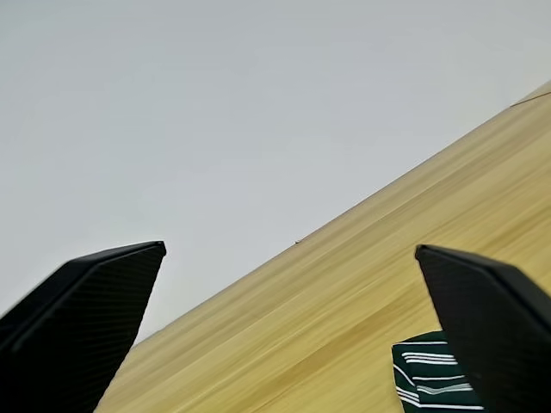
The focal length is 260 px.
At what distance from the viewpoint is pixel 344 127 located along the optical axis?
72.5 cm

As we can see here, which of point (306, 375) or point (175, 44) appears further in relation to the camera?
point (175, 44)

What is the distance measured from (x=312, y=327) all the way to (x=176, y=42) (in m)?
0.673

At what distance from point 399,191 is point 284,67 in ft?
1.446

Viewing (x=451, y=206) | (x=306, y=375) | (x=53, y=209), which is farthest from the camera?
(x=53, y=209)

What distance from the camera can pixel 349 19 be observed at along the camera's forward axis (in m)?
0.655

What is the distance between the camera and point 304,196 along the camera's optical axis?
0.753 metres

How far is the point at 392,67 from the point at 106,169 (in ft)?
2.604

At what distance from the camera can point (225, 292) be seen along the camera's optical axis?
2.447ft

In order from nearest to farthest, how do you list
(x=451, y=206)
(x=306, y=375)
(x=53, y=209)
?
(x=306, y=375) < (x=451, y=206) < (x=53, y=209)

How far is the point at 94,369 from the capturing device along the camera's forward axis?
0.202ft

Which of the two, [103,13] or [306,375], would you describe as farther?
[103,13]

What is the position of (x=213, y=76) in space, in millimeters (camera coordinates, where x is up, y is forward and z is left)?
(359, 635, 160)

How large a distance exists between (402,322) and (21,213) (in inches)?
34.45

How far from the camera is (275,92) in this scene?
0.671 m

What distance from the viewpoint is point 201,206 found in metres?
0.712

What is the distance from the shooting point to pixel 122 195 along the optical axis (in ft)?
2.212

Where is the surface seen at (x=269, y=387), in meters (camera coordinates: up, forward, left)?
(-0.208, 0.330, 0.013)

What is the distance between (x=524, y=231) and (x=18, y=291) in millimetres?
1077

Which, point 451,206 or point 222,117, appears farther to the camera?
point 222,117

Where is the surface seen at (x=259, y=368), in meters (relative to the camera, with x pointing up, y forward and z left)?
(-0.207, 0.372, 0.028)

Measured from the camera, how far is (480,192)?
477 mm

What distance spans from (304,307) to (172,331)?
426 millimetres
